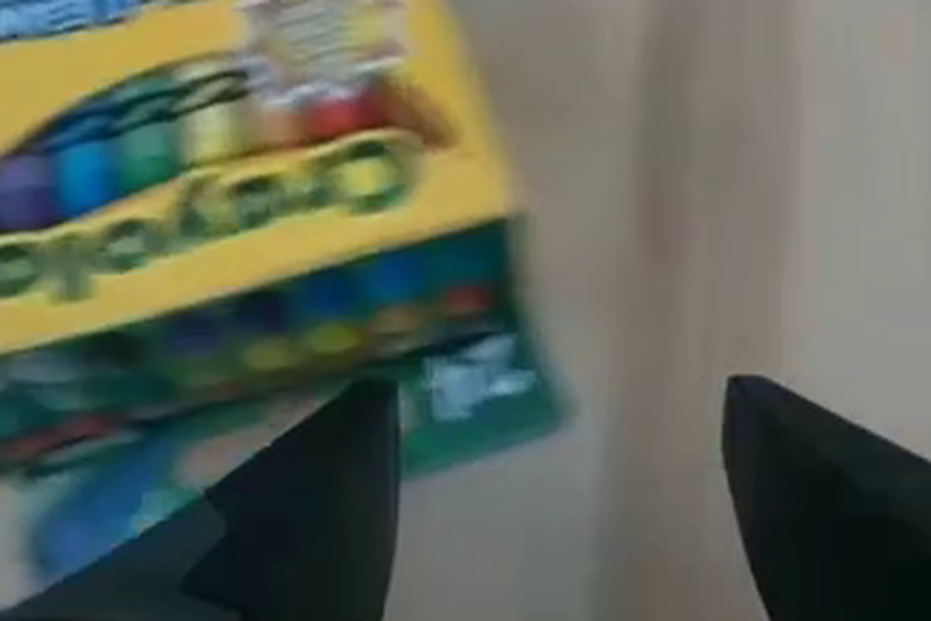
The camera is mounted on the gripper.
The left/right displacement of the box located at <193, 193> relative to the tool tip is 1.7 inches left.
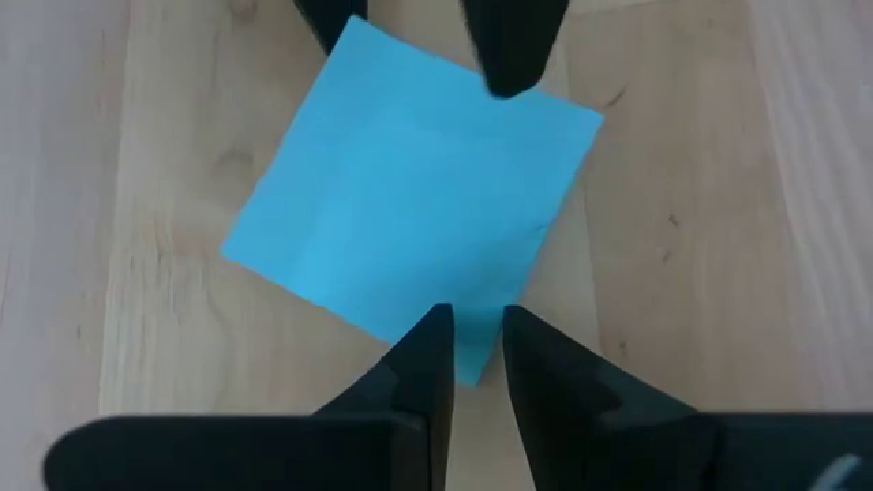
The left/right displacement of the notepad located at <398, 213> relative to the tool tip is 0.8 inches left.
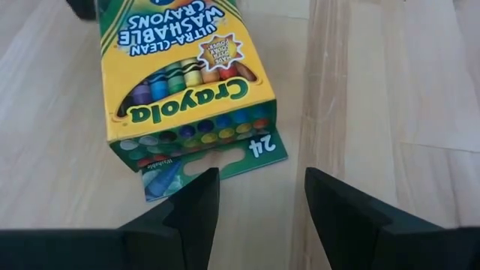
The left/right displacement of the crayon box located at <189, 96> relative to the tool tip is 1.3 inches left.
